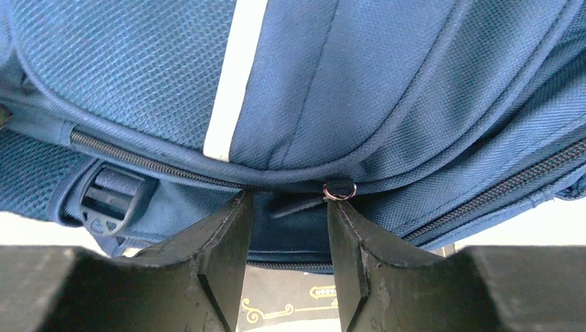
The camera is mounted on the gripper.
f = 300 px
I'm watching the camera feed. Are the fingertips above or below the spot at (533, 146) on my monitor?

Below

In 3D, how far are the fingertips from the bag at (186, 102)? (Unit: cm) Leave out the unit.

6.7

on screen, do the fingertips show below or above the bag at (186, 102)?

Below

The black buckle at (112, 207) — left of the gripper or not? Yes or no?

Yes

